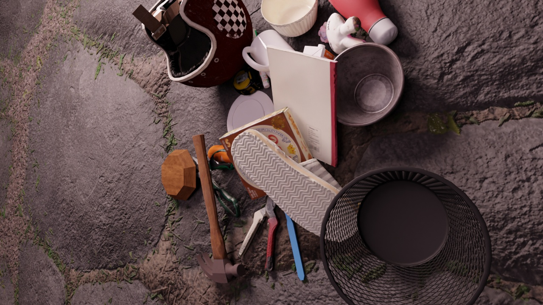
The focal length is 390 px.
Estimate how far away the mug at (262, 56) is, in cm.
79.1
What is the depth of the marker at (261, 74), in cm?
86.3
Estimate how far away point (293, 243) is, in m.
0.761
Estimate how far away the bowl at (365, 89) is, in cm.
68.4
